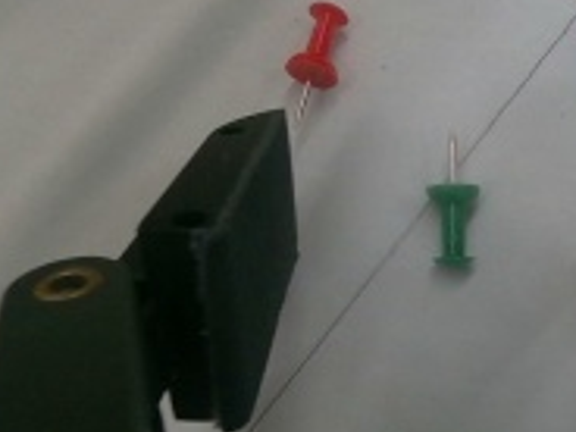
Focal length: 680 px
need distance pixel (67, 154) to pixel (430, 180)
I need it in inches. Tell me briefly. Somewhere around 2.5 inches.
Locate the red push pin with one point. (314, 51)
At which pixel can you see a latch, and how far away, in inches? I don't see a latch.
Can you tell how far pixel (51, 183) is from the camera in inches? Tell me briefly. 5.0 inches, roughly.
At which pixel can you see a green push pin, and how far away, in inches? (449, 223), 4.4 inches
